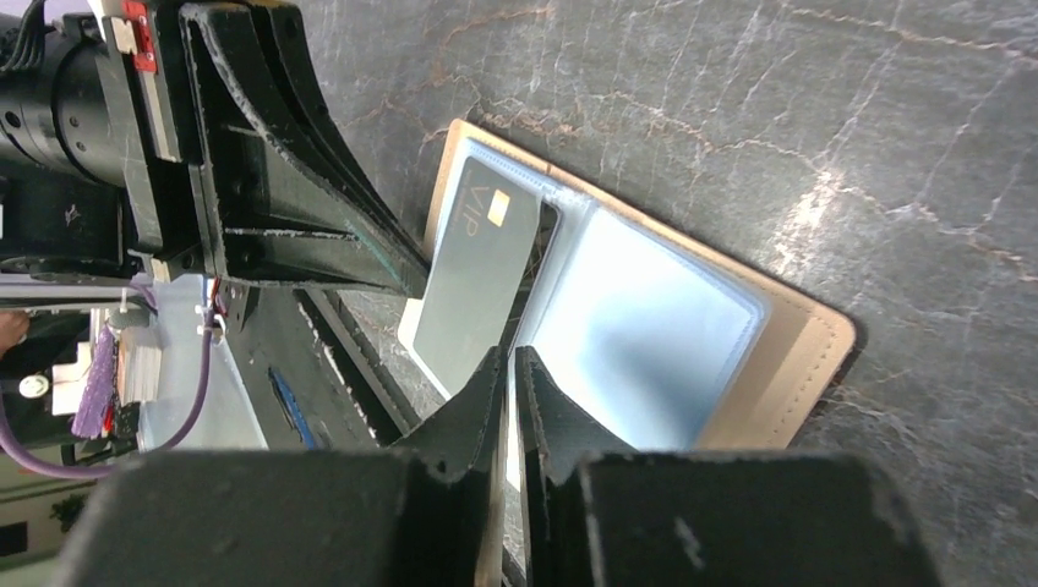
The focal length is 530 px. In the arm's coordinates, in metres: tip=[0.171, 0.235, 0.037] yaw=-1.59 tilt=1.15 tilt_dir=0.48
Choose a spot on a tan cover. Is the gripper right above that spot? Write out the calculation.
Tan cover: at (806, 343)
Spot straight below the gripper: (558, 353)
Error right in the picture ≈ 0.069 m
Error up in the picture ≈ 0.004 m
Picture right, in the arm's axes = (cos(yaw), sin(yaw)) = (cos(-1.59), sin(-1.59)) = (-0.019, -1.000)
Picture up, in the arm's axes = (-sin(yaw), cos(yaw)) = (1.000, -0.019)
Move = error right · picture right + error up · picture up = 0.069 · (-0.019, -1.000) + 0.004 · (1.000, -0.019) = (0.003, -0.069) m
New position = tip + move = (0.171, 0.235) + (0.003, -0.069) = (0.174, 0.166) m
Length of the move = √(0.003² + (-0.069)²) = 0.069 m
Lined up (within 0.02 m)? 0.069 ≥ 0.02, so no
